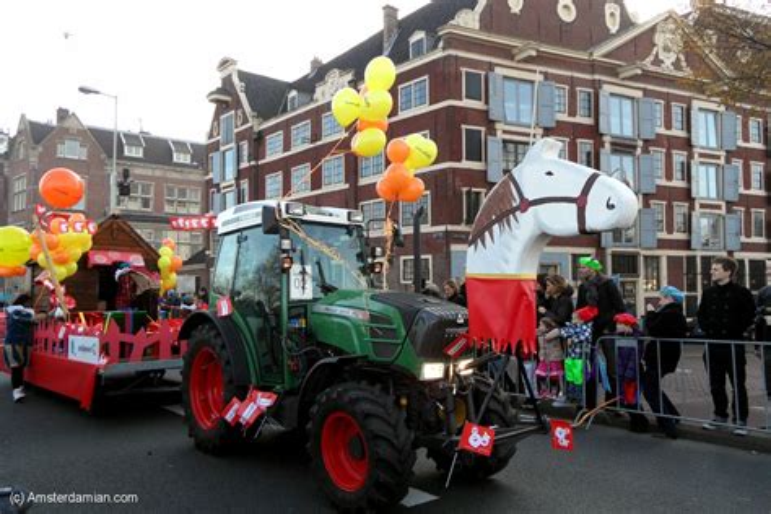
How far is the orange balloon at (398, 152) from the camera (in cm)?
730.5
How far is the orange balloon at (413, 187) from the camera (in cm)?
744.5
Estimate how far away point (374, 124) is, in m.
7.389
